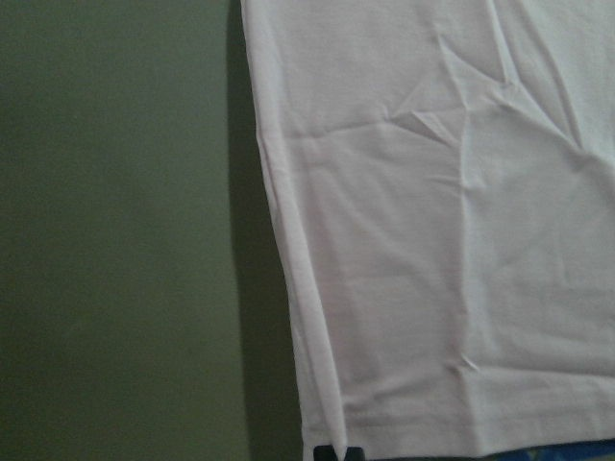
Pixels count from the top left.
depth at the spot at pixel (320, 130): 21.7 cm
the spot at pixel (76, 128) depth: 19.4 cm
the spot at pixel (60, 47) z-depth: 19.3 cm
the spot at pixel (192, 109) depth from viewpoint: 20.5 cm
